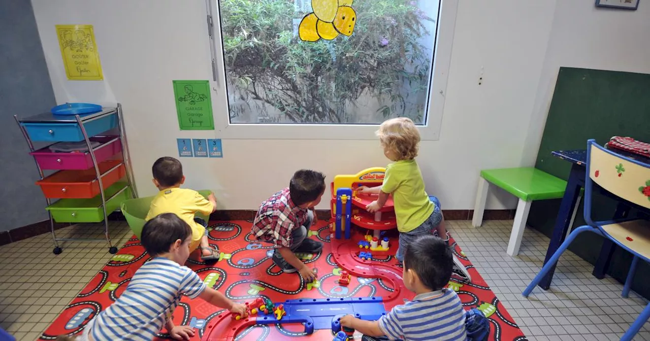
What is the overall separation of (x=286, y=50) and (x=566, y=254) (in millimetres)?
2262

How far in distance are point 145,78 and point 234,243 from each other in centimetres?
121

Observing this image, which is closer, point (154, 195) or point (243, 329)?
point (243, 329)

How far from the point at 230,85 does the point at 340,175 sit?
0.96 m

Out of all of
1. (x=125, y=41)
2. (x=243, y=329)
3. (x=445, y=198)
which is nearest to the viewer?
(x=243, y=329)

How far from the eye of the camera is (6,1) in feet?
6.32

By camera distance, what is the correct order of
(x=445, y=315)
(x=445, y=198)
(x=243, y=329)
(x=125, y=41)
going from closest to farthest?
(x=445, y=315)
(x=243, y=329)
(x=125, y=41)
(x=445, y=198)

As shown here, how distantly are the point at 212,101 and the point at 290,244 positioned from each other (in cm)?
110

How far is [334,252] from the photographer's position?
2082 millimetres

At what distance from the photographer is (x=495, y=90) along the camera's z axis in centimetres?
229

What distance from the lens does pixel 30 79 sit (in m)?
2.08

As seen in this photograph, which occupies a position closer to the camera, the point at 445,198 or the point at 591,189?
the point at 591,189

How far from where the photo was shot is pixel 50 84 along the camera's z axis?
85.0 inches

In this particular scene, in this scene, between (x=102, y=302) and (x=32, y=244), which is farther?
(x=32, y=244)

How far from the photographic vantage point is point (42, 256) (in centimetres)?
208

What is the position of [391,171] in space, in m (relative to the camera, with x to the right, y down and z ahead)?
(0.37, 0.00, 1.89)

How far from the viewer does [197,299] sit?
5.58ft

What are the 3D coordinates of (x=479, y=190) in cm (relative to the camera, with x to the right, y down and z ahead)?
(113, 15, 246)

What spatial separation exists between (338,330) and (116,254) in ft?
4.89

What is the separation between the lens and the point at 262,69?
2281 millimetres

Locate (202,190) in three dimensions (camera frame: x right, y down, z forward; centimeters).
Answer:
(-87, 14, 240)

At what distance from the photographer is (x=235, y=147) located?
234 centimetres

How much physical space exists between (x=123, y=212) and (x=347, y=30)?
1.74 meters
